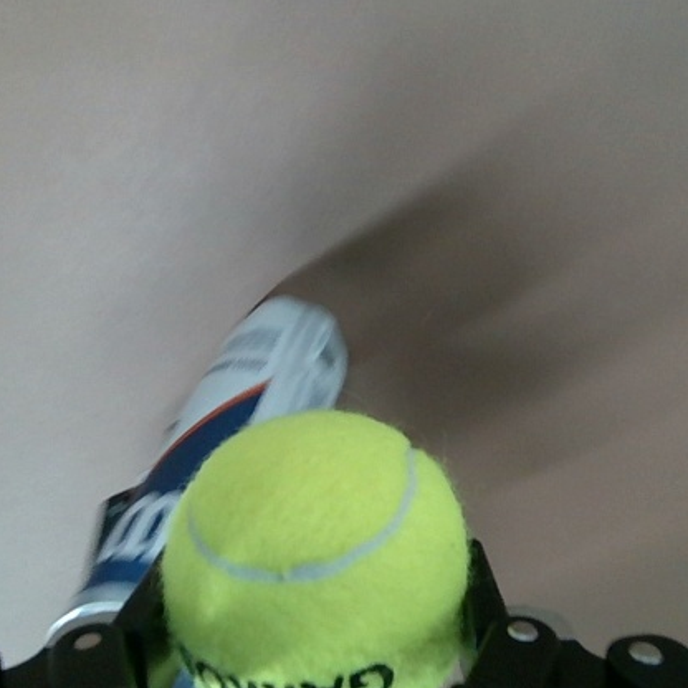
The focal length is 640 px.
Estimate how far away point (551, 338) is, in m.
0.377
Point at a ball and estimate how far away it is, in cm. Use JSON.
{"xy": [315, 558], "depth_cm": 11.9}
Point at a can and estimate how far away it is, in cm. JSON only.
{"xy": [278, 364], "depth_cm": 34.4}
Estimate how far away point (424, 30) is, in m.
0.292
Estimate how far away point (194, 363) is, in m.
0.438
